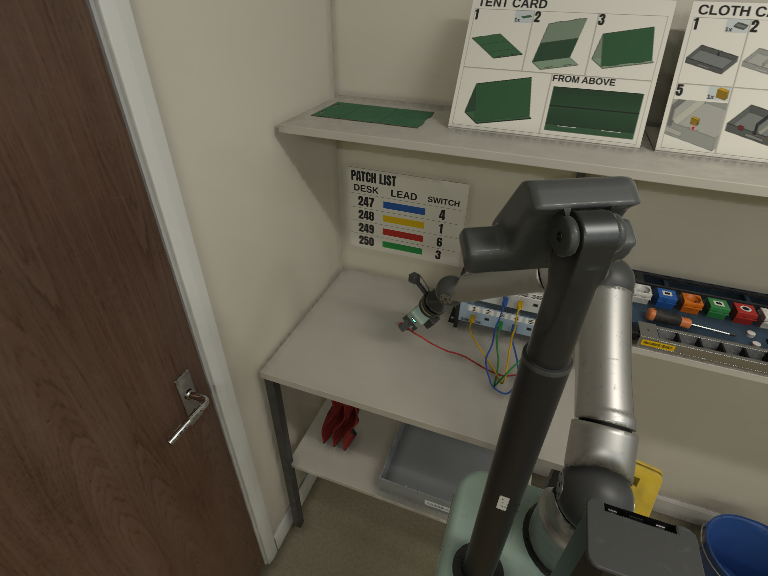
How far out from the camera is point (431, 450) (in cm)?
155.2

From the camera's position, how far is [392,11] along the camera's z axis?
115.9cm

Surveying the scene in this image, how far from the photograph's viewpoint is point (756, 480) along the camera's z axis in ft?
5.16

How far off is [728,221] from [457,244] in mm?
735

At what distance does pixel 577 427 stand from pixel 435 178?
87.9 centimetres

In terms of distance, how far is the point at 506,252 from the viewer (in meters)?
0.42

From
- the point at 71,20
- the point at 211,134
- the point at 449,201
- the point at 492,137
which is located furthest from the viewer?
the point at 449,201

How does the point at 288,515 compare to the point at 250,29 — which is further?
the point at 288,515

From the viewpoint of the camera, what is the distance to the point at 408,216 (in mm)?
1472

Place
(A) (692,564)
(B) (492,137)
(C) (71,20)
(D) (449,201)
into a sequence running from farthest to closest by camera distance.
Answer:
(D) (449,201) > (B) (492,137) > (C) (71,20) > (A) (692,564)

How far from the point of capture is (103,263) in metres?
0.71

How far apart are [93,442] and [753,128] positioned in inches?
54.88

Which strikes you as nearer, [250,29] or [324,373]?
[250,29]

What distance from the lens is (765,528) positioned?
151.8 cm

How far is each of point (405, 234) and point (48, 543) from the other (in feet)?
3.88

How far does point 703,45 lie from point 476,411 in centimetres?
94.6

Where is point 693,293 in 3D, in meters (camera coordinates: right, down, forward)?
(0.851, 0.015, 1.196)

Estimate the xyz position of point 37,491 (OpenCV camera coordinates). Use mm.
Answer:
(-550, 323, 691)

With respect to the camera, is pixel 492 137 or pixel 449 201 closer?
pixel 492 137

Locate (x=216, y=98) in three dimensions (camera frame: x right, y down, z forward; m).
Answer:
(-0.336, -0.380, 0.872)

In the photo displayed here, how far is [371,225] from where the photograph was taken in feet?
5.06

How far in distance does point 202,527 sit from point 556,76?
56.14 inches

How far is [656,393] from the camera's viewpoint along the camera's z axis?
1519mm
